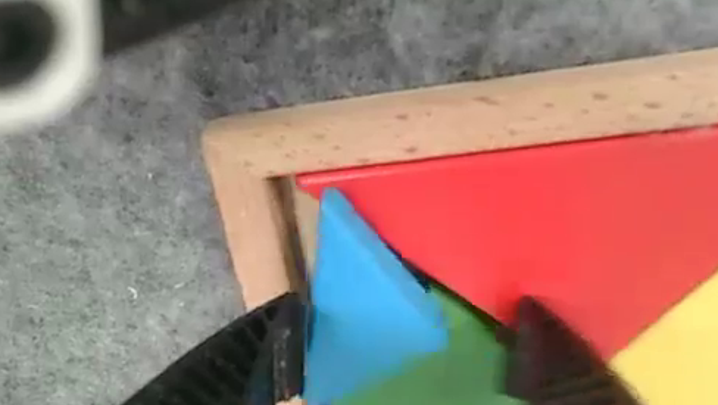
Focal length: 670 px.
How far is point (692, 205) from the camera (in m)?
0.11
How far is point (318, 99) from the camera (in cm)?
11.7
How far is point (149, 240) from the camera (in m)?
0.13
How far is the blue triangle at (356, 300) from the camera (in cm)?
12.2
